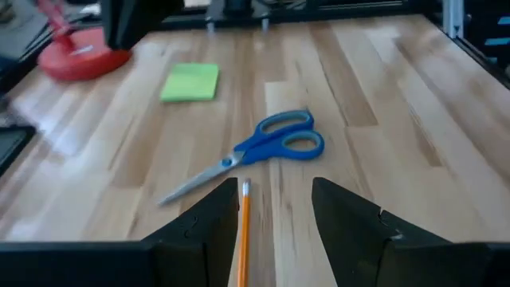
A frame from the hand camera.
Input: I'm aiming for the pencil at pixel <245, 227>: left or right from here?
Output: Left.
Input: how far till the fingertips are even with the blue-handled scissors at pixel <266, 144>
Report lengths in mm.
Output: About 170 mm.
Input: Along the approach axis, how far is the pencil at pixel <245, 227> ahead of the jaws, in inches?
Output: About 3.7 in.
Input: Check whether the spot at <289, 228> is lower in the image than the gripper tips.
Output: Yes.
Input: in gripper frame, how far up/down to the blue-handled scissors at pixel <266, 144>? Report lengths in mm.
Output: Down 40 mm.
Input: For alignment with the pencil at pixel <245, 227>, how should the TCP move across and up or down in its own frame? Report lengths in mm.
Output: Left 21 mm / down 90 mm.
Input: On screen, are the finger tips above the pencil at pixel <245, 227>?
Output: Yes.
